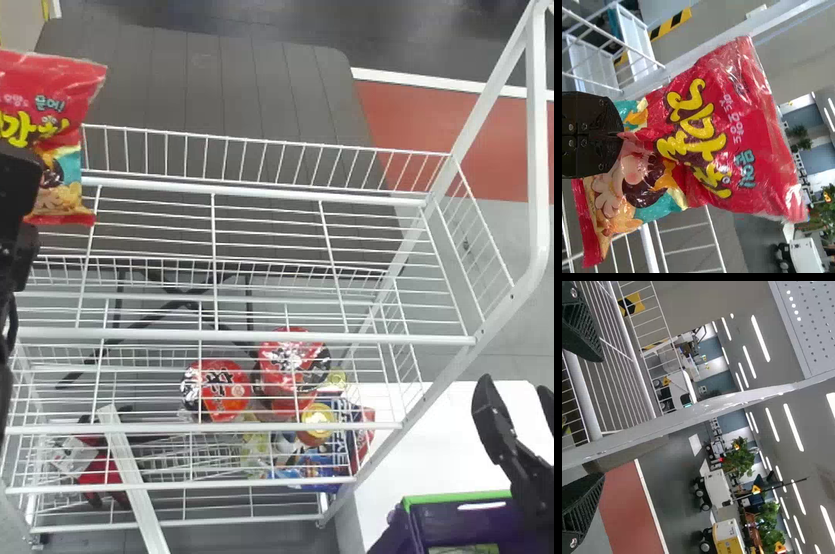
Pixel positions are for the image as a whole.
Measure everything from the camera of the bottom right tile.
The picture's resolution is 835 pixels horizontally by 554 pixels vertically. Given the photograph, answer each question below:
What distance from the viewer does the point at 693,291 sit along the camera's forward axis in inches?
65.82

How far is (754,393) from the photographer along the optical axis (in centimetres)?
30.8

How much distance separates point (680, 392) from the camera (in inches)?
159.97

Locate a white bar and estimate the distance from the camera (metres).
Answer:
(678, 419), 0.242 metres

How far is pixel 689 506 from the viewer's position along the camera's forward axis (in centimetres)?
409.8

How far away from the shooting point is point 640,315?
1724mm

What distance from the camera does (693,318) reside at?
2.080 metres

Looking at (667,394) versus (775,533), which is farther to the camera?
(775,533)

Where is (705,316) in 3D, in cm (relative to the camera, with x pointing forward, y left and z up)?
(213.6, -6.7, 97.0)

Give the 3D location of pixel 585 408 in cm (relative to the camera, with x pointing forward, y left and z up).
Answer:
(26.0, 13.3, 1.0)

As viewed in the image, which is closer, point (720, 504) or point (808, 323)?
point (808, 323)

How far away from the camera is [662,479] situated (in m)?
3.282

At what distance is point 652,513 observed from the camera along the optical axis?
2.568m

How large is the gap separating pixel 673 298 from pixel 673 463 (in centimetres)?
301.9

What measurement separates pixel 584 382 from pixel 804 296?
1.570 ft

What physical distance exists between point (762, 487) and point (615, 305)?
18.954ft

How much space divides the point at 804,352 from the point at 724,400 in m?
0.323
